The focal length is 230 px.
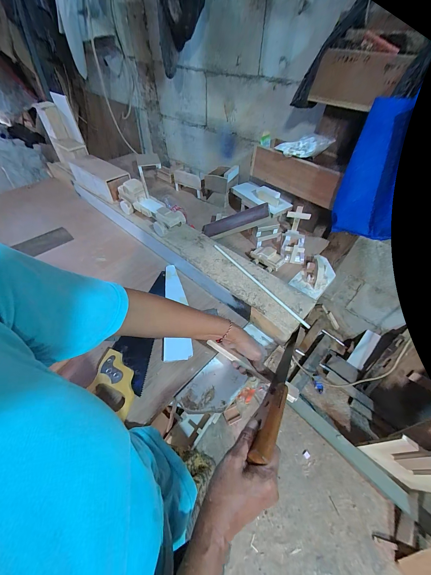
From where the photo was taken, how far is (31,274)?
194mm

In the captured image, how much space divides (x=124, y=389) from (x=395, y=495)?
1.16 meters

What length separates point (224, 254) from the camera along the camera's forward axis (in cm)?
63.2

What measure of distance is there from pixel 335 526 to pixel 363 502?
0.509 feet

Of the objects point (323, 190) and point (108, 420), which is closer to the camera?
point (108, 420)

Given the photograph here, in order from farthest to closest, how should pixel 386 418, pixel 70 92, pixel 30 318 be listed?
pixel 70 92, pixel 386 418, pixel 30 318

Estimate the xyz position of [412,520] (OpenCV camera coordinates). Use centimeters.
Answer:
(73.2, 86.7, 83.7)

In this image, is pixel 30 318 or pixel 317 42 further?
pixel 317 42

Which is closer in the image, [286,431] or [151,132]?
[286,431]

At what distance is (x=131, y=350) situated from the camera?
51.5 cm

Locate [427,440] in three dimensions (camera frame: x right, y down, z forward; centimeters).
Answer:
(81.8, 58.8, 86.9)

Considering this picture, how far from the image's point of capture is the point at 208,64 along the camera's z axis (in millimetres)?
929

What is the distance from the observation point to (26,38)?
1624mm

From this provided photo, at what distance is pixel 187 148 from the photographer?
1297 millimetres

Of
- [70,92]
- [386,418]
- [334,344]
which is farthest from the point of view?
[70,92]

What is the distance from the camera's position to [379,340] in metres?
1.12

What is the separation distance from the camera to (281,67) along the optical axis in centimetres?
77.9

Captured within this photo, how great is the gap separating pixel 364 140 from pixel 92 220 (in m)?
0.95

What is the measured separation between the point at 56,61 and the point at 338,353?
2661 millimetres

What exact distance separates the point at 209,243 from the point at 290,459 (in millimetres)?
1019

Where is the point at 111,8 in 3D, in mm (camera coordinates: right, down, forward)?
(-545, -1458, 1178)

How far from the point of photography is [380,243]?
2.891ft

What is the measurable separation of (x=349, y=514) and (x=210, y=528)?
1.09 metres
